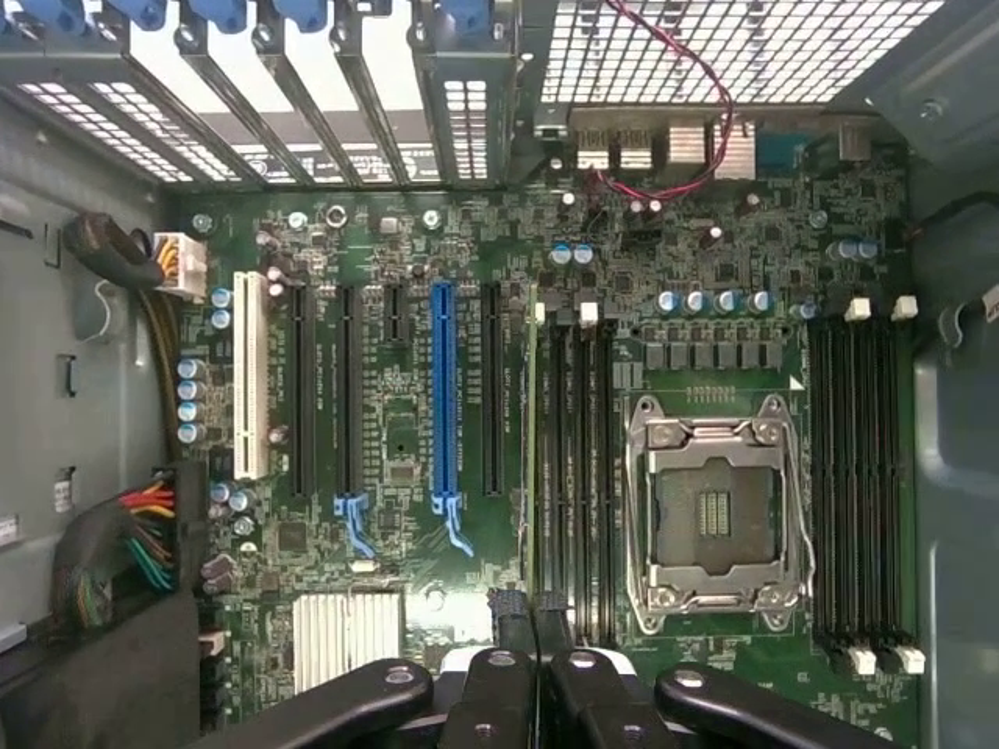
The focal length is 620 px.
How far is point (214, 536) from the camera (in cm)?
26.4
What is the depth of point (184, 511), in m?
0.24
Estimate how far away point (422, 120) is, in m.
0.20
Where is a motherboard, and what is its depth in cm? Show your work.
Location: (573, 390)
Edges: (210, 465), (909, 445)
Apparent span = sqrt((909 - 210)**2 + (465 - 445)**2) = 699 px
Actual span ~ 30.5 cm
Depth = focal length * actual span / apparent span = 620 * 30.5 / 699 = 27.1 cm
